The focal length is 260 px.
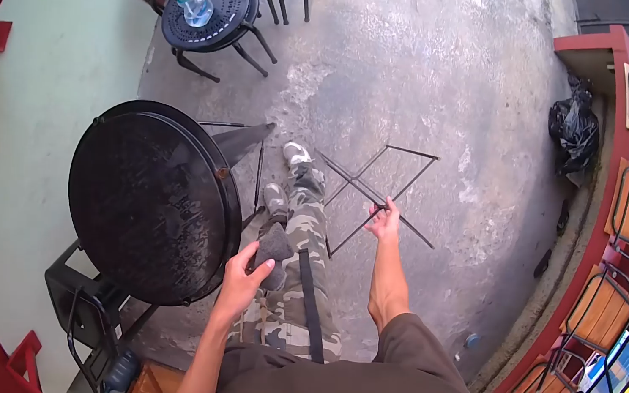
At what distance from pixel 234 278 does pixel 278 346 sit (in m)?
0.18

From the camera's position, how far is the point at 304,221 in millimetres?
743

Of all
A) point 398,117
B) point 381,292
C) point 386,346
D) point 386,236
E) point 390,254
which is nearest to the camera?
point 386,346

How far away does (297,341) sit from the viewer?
0.44m

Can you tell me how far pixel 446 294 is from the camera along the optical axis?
1476 mm

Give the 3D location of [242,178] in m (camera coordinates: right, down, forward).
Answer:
(-0.334, -0.087, 1.183)

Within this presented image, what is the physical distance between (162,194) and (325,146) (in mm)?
845

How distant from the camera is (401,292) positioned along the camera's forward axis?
41.1cm

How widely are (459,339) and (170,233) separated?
2125mm

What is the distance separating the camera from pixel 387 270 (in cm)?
47.9

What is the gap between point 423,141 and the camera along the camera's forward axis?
1.19 meters

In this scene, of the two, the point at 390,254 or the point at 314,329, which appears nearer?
the point at 314,329

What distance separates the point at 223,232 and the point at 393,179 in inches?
37.77

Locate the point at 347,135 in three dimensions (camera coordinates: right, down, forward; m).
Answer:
(0.150, -0.282, 1.162)

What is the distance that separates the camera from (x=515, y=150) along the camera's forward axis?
1248 millimetres

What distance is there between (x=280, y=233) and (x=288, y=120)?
824 mm

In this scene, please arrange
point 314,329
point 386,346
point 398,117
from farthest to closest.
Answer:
point 398,117 → point 314,329 → point 386,346

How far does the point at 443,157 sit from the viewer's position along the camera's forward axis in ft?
4.01

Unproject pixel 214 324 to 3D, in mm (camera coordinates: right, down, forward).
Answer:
(-147, 183, 325)

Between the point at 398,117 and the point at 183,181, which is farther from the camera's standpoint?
the point at 398,117

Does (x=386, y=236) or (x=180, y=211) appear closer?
(x=180, y=211)

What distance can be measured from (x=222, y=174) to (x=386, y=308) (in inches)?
14.16

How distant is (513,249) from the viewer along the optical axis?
1408mm
